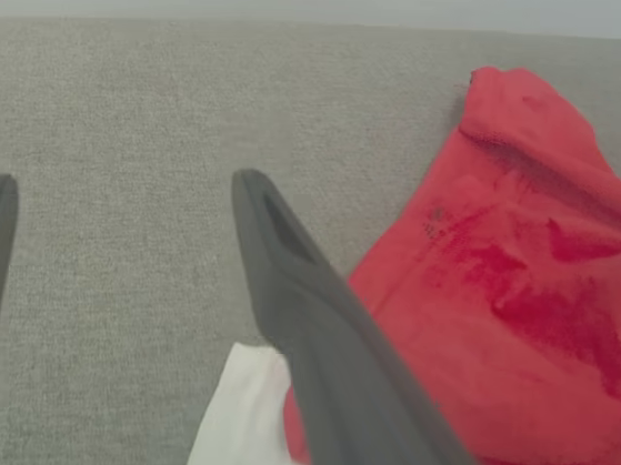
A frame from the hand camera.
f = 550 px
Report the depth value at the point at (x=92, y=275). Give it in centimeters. about 22.4 centimeters
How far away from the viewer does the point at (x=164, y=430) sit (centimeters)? about 19.9 centimeters
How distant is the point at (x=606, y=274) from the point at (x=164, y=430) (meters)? about 0.165 meters
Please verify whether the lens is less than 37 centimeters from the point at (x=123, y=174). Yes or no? yes
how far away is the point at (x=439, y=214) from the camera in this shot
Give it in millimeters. about 272 millimeters
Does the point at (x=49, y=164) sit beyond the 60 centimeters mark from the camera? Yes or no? no
